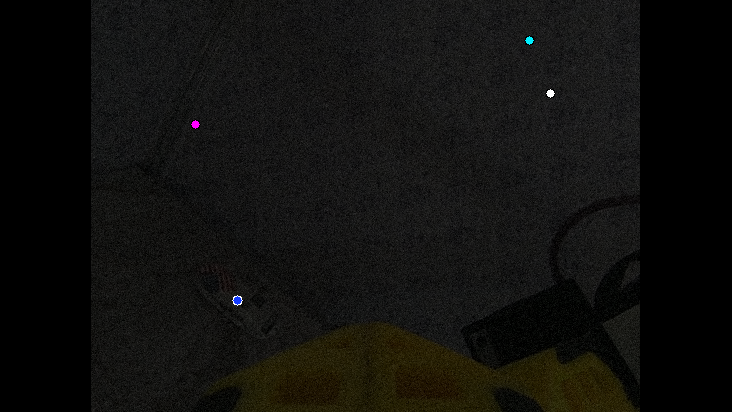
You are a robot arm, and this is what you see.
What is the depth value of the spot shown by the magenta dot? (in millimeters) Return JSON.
{"answer_mm": 843}
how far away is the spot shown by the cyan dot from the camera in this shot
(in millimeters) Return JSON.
{"answer_mm": 635}
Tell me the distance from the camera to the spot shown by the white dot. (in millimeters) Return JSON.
{"answer_mm": 643}
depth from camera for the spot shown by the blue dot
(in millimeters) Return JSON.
{"answer_mm": 649}
